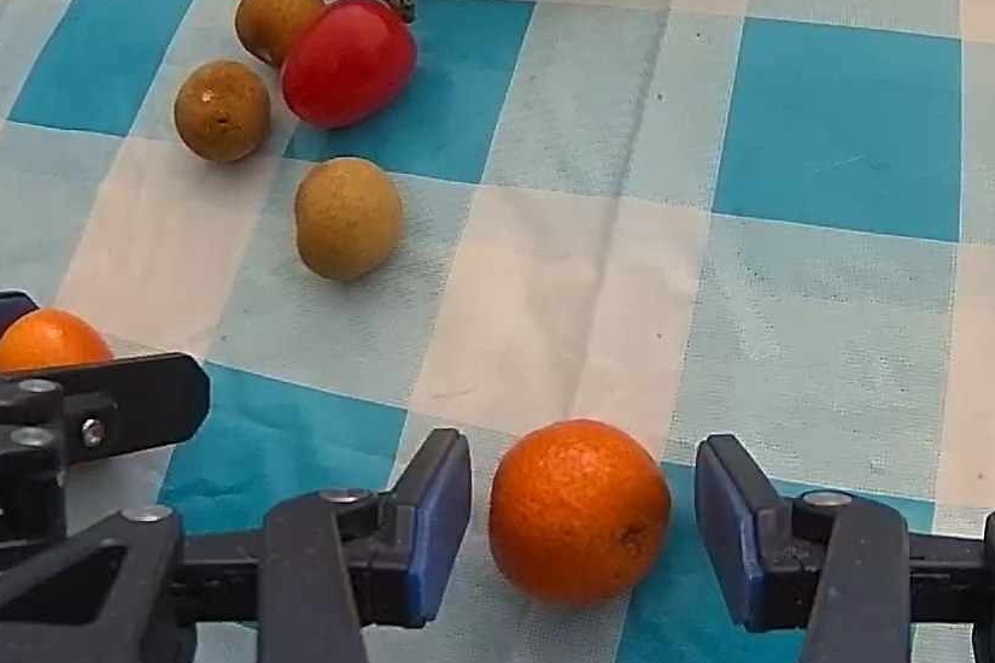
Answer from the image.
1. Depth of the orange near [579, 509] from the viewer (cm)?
About 13.2 centimeters
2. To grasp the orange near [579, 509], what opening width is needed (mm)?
About 29 millimeters
